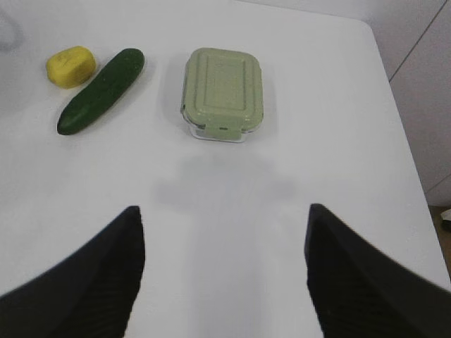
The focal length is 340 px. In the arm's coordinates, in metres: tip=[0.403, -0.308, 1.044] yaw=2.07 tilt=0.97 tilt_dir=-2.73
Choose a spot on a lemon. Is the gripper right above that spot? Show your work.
Lemon: at (71, 67)
Where the gripper would land: (184, 320)
Gap right in the image ≈ -0.168 m
Gap up in the image ≈ 0.309 m
Image right, in the arm's axes = (cos(yaw), sin(yaw)) = (cos(2.07), sin(2.07)) = (-0.479, 0.878)
Image up, in the arm's axes = (-sin(yaw), cos(yaw)) = (-0.878, -0.479)
Move = gap right × image right + gap up × image up = -0.168 × (-0.479, 0.878) + 0.309 × (-0.878, -0.479) = (-0.191, -0.296) m
Goal = tip + move = (0.403, -0.308) + (-0.191, -0.296) = (0.212, -0.604) m
Length of the move = √((-0.191)² + (-0.296)²) = 0.352 m
Lined up (within 0.02 m)? 0.352 ≥ 0.02, so no
